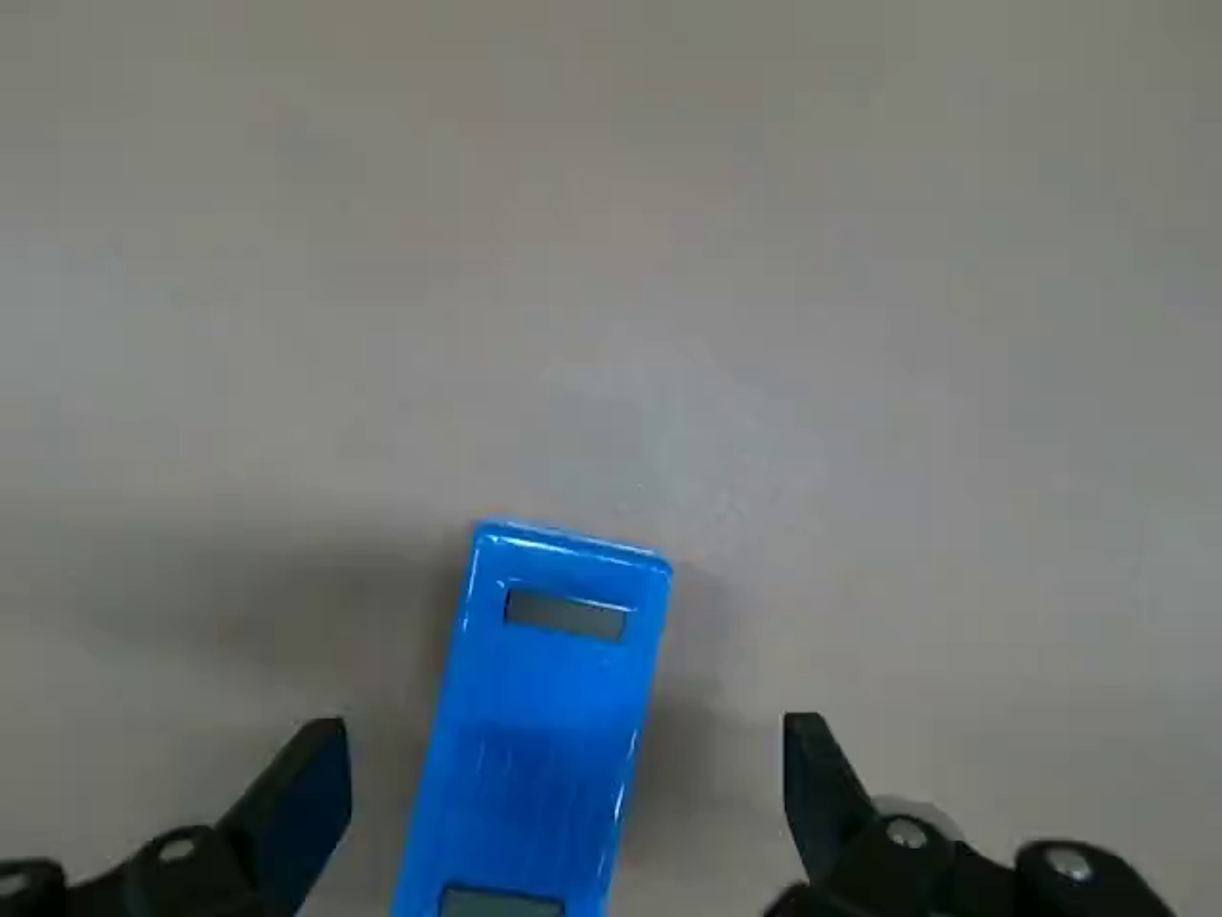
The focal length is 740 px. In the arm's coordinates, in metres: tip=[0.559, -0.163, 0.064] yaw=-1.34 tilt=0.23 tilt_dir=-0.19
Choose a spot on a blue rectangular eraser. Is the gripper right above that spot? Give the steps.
Blue rectangular eraser: at (545, 717)
Spot straight below the gripper: (569, 692)
Gap right in the picture ~ -0.006 m
Gap up in the picture ~ -0.006 m
Picture right, in the arm's axes = (cos(yaw), sin(yaw)) = (cos(-1.34), sin(-1.34)) = (0.229, -0.973)
Picture up, in the arm's axes = (-sin(yaw), cos(yaw)) = (0.973, 0.229)
Move = gap right * picture right + gap up * picture up = -0.006 * (0.229, -0.973) + (-0.006) * (0.973, 0.229) = (-0.007, 0.004) m
New position = tip + move = (0.559, -0.163) + (-0.007, 0.004) = (0.552, -0.159) m
Distance to move = sqrt((-0.007)**2 + 0.004**2) = 0.008 m
Lined up (within 0.02 m)? 0.008 < 0.02, so yes
